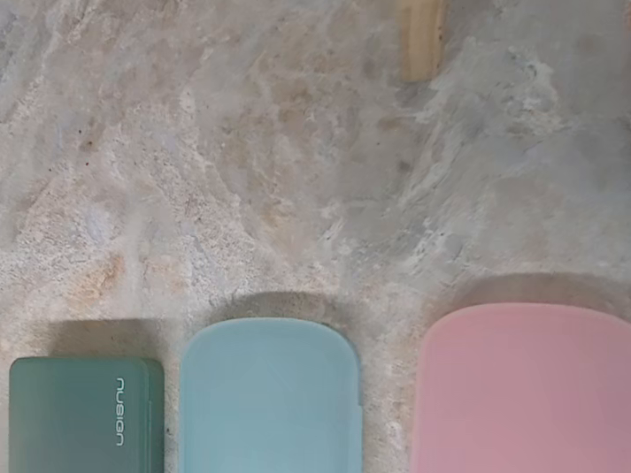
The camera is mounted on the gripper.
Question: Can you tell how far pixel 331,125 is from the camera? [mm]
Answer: Close to 265 mm.

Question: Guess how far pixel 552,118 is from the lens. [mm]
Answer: It's about 251 mm away.

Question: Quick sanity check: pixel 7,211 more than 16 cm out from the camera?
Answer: yes

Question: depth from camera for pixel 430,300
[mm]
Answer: Maybe 251 mm.

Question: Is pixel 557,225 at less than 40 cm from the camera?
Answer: yes

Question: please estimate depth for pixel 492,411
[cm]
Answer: It's about 23.3 cm away.

